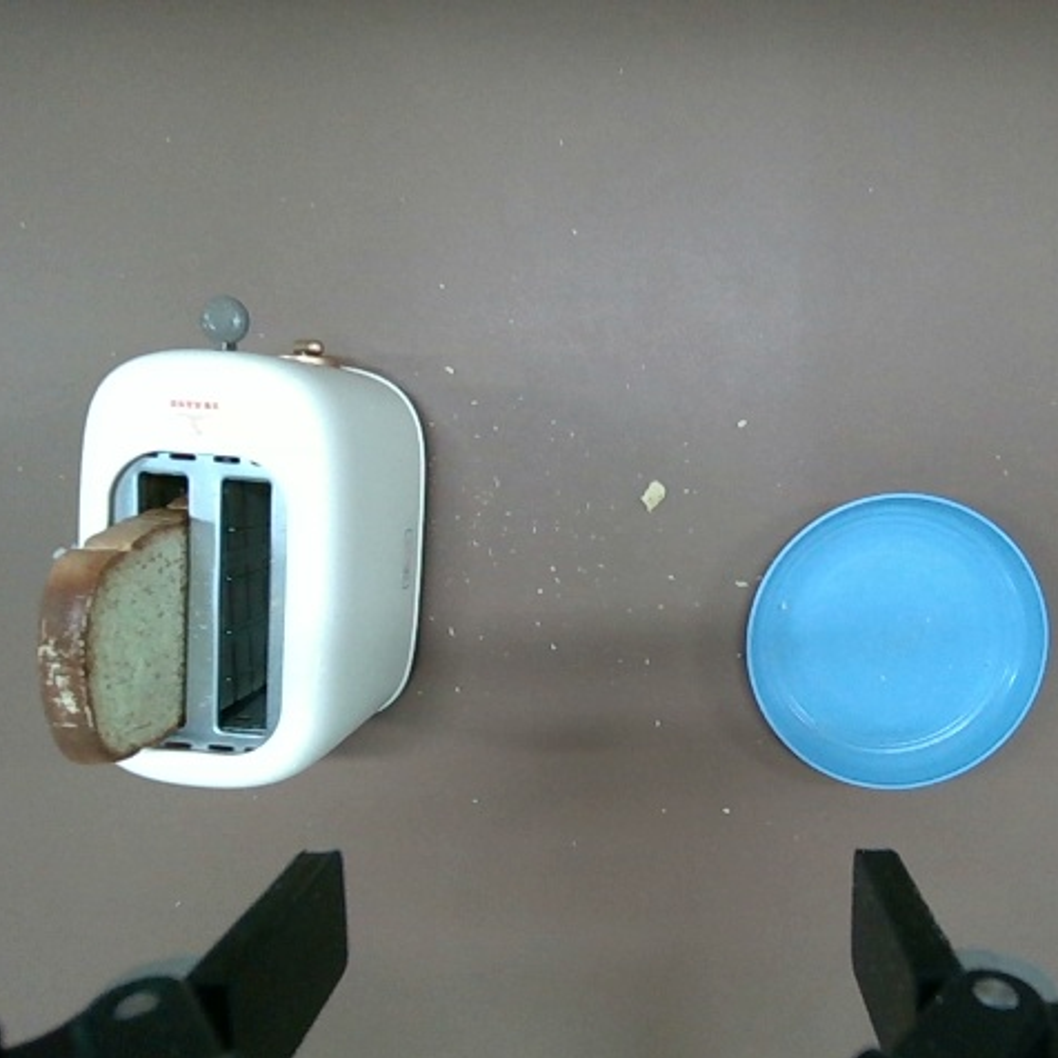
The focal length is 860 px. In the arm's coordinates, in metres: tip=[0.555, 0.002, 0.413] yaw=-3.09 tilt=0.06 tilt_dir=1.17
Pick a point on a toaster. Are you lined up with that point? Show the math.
Toaster: at (296, 454)
Where the gripper would land: (656, 548)
Gap right in the image ≈ -0.169 m
Gap up in the image ≈ 0.073 m
Image right, in the arm's axes = (cos(yaw), sin(yaw)) = (cos(-3.09), sin(-3.09)) = (-0.999, -0.052)
Image up, in the arm's axes = (-sin(yaw), cos(yaw)) = (0.052, -0.999)
Move = gap right × image right + gap up × image up = -0.169 × (-0.999, -0.052) + 0.073 × (0.052, -0.999) = (0.173, -0.064) m
Target = tip + move = (0.555, 0.002) + (0.173, -0.064) = (0.728, -0.062) m
Length of the move = √(0.173² + (-0.064)²) = 0.184 m
Lined up (within 0.02 m)? 0.184 ≥ 0.02, so no
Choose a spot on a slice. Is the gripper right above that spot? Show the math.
Slice: at (112, 601)
Where the gripper would land: (656, 548)
Gap right in the image ≈ -0.230 m
Gap up in the image ≈ 0.014 m (measured in the arm's xy plane; from this camera angle, the point appears below the landing spot)
Image right, in the arm's axes = (cos(yaw), sin(yaw)) = (cos(-3.09), sin(-3.09)) = (-0.999, -0.052)
Image up, in the arm's axes = (-sin(yaw), cos(yaw)) = (0.052, -0.999)
Move = gap right × image right + gap up × image up = -0.230 × (-0.999, -0.052) + 0.014 × (0.052, -0.999) = (0.230, -0.002) m
Target = tip + move = (0.555, 0.002) + (0.230, -0.002) = (0.785, 0.000) m
Length of the move = √(0.230² + (-0.002)²) = 0.230 m
Lined up (within 0.02 m)? 0.230 ≥ 0.02, so no
